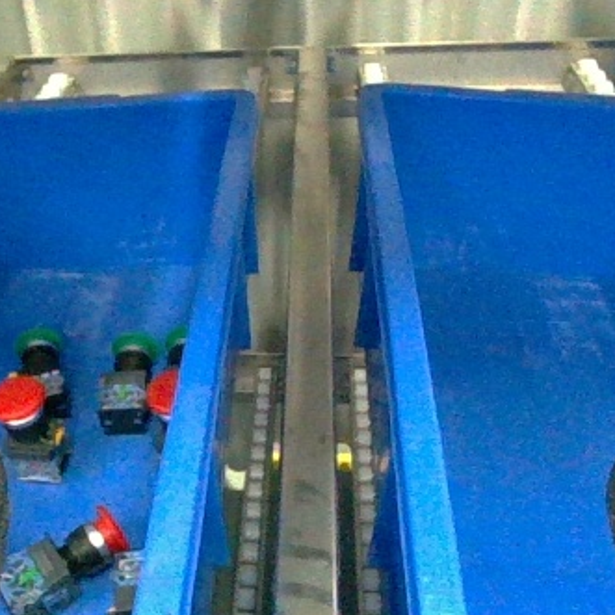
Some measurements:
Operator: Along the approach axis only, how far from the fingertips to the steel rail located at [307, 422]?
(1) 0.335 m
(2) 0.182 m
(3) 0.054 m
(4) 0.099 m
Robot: 1
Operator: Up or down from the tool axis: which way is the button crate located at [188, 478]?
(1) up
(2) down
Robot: 2
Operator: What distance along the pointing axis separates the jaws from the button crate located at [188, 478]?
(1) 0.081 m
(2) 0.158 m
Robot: 2
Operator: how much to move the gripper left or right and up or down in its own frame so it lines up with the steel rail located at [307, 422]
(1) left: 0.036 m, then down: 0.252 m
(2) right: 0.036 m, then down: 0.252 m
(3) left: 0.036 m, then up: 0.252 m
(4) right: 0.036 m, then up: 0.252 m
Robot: 2
